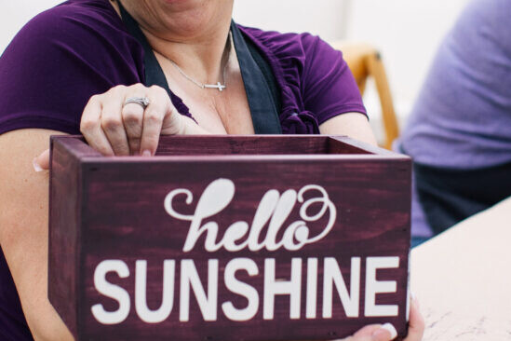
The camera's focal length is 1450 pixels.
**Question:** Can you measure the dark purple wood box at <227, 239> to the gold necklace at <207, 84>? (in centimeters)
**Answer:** 42.1

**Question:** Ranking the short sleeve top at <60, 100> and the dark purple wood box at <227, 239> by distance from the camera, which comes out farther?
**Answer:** short sleeve top

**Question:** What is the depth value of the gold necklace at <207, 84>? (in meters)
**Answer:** 1.453

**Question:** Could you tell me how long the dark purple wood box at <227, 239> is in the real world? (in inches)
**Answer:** 10.2

